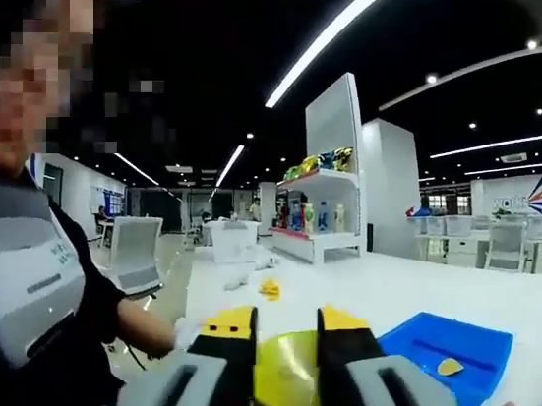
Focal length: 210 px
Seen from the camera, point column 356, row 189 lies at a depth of 1.234 metres.
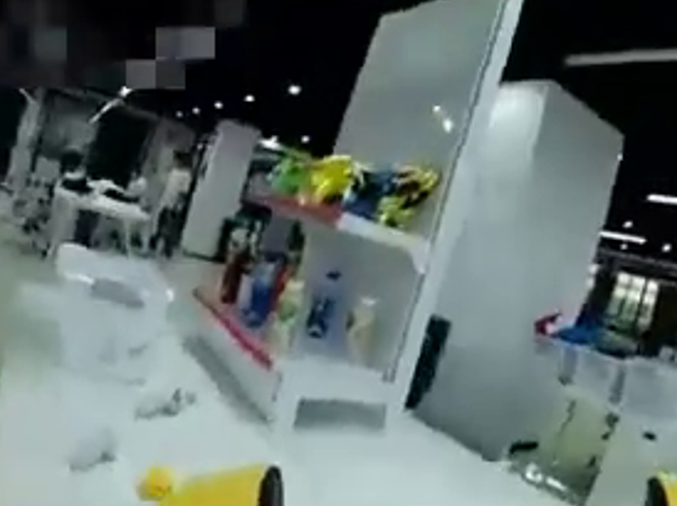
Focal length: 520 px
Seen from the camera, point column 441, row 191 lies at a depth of 1.389 metres.
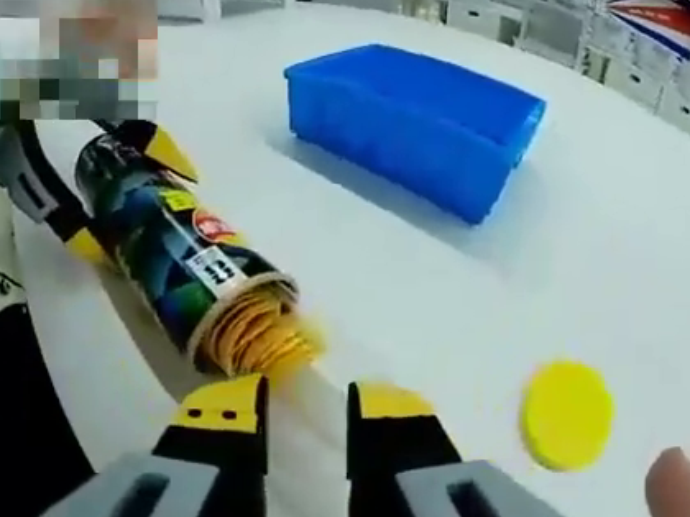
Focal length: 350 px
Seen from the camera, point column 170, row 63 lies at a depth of 0.543 metres.
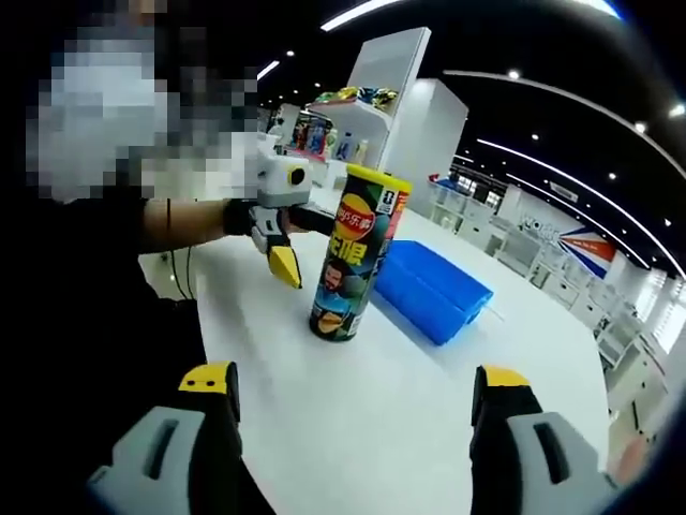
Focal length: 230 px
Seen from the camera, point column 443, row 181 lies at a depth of 2.689 metres.
